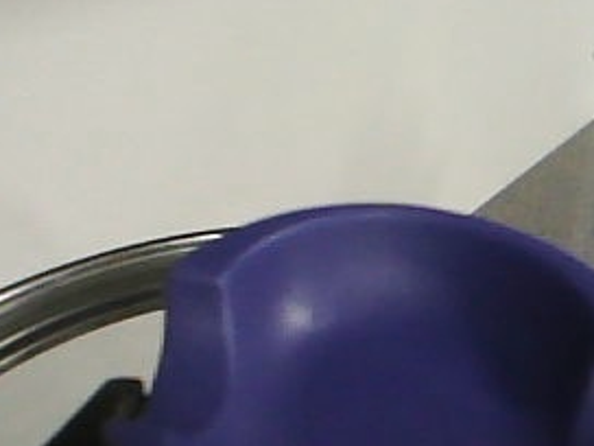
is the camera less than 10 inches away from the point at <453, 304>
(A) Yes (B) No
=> (A) Yes
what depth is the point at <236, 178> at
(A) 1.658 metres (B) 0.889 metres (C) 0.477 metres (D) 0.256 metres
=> (C) 0.477 metres
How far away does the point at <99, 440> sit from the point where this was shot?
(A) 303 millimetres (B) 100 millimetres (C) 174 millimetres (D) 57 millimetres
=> (B) 100 millimetres
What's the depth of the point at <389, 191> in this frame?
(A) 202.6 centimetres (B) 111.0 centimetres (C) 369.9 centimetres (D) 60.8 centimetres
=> (D) 60.8 centimetres
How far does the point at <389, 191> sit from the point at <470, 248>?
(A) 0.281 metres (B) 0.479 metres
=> (B) 0.479 metres
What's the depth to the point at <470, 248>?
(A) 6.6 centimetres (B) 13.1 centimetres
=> (B) 13.1 centimetres
